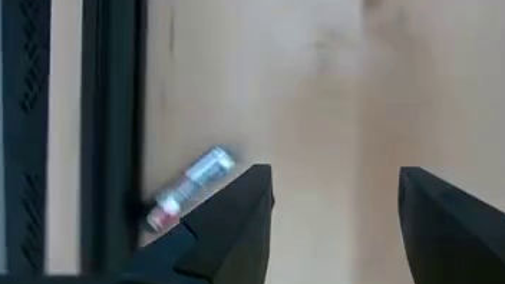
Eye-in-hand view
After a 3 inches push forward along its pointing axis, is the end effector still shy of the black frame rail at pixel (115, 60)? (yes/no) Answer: yes
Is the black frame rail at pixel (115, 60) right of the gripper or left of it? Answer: left
